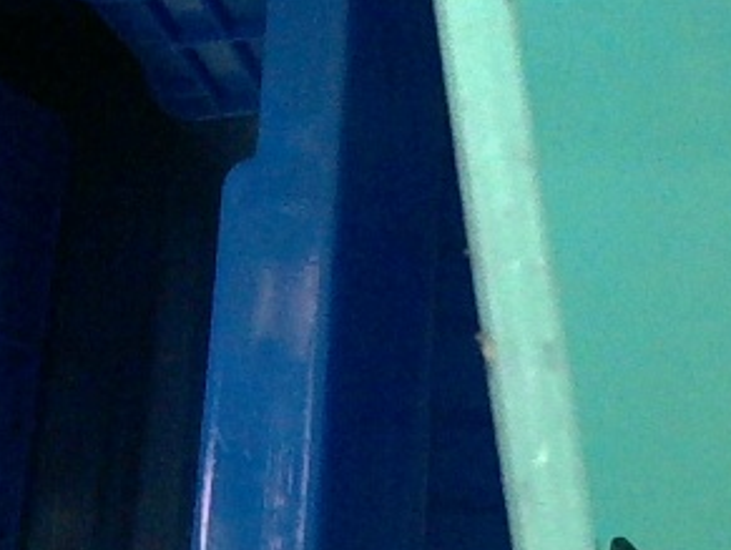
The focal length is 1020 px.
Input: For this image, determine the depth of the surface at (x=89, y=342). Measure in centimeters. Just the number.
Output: 57.3
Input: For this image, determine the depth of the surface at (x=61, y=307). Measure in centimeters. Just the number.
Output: 58.1
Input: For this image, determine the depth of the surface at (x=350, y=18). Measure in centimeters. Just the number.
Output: 20.3
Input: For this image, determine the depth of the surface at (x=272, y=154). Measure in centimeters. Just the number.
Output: 19.8
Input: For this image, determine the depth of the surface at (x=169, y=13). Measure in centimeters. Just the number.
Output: 47.5
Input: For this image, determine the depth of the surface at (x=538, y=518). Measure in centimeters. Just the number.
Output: 6.9
